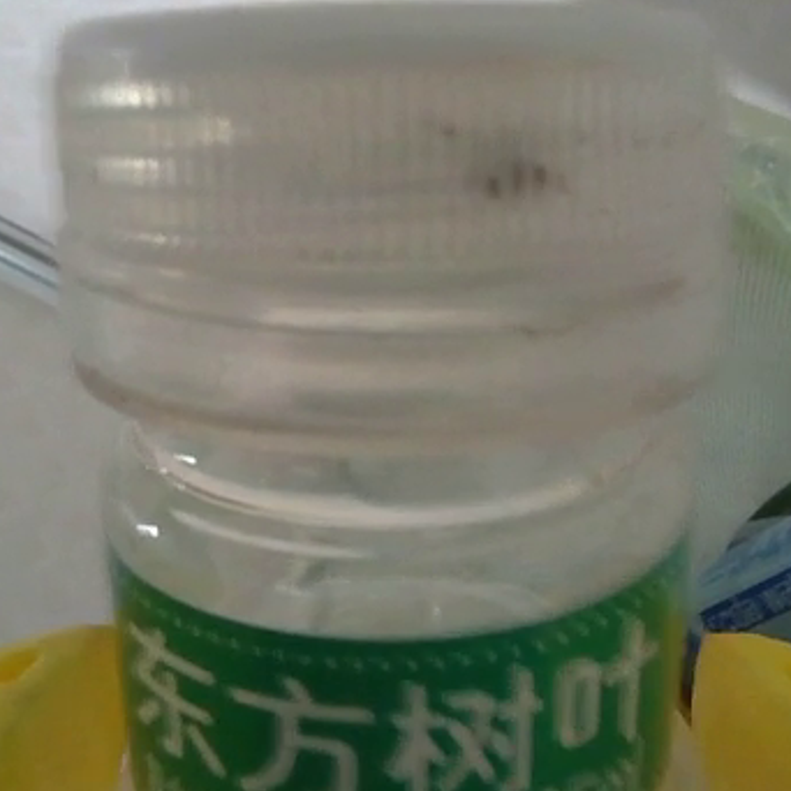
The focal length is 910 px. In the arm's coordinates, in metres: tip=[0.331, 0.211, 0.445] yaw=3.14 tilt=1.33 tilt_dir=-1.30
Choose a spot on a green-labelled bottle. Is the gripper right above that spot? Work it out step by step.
Green-labelled bottle: at (394, 459)
Going straight down, the gripper lands at: (409, 678)
Gap right in the picture ≈ 0.013 m
Gap up in the picture ≈ 0.014 m
Picture right, in the arm's axes = (cos(yaw), sin(yaw)) = (cos(3.14), sin(3.14)) = (-1.000, 0.002)
Picture up, in the arm's axes = (-sin(yaw), cos(yaw)) = (-0.002, -1.000)
Move = gap right × picture right + gap up × picture up = 0.013 × (-1.000, 0.002) + 0.014 × (-0.002, -1.000) = (-0.013, -0.014) m
New position = tip + move = (0.331, 0.211) + (-0.013, -0.014) = (0.318, 0.197) m
Length of the move = √((-0.013)² + (-0.014)²) = 0.019 m
Lined up (within 0.02 m)? 0.019 < 0.02, so yes
